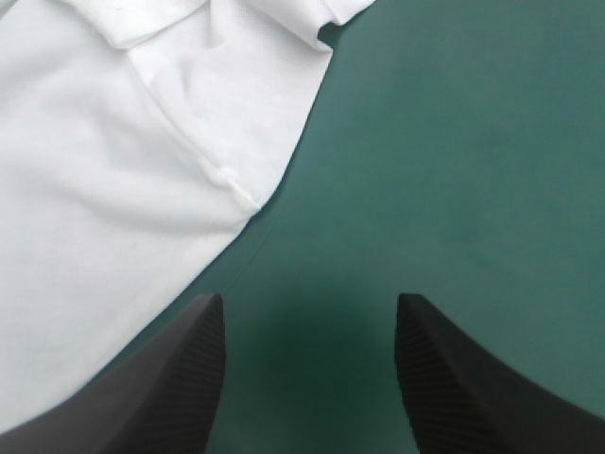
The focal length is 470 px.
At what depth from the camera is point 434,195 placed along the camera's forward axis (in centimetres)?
21.4

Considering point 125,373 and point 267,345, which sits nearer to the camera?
point 125,373

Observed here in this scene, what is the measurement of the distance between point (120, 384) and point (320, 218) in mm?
143

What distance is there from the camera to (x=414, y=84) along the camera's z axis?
0.226m

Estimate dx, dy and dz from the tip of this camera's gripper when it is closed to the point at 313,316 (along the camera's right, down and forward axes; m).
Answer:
(0.004, 0.017, 0.083)

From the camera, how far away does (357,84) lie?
0.228m

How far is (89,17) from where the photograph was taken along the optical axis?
233mm

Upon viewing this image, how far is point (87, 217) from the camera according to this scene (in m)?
0.217

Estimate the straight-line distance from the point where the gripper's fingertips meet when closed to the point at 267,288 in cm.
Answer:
8.8

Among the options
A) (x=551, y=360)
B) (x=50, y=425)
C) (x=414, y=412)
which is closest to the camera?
(x=50, y=425)

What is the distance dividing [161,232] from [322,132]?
0.290ft

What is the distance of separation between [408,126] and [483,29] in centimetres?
6.3

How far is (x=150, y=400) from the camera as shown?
2.89 inches

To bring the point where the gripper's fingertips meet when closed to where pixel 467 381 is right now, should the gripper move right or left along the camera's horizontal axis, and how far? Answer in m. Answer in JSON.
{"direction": "right", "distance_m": 0.026}

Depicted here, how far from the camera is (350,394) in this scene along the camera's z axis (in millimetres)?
198

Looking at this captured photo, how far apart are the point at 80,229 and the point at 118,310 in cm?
4.2

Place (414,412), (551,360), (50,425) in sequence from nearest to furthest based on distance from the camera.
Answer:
(50,425) → (414,412) → (551,360)

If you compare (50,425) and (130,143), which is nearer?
(50,425)

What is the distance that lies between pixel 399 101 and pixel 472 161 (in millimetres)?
44

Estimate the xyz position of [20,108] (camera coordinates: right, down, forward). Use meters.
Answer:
(-0.136, -0.047, 0.228)

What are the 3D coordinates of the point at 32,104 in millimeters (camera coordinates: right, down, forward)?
(-130, -49, 229)

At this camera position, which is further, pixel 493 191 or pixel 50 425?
pixel 493 191

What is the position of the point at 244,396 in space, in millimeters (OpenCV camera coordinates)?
(-24, 81, 199)

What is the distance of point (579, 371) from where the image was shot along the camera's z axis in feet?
0.641

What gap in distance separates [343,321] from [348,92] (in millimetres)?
108

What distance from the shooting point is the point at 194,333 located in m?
0.096

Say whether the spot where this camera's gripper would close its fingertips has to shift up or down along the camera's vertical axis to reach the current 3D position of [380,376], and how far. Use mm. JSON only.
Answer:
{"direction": "down", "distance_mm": 41}
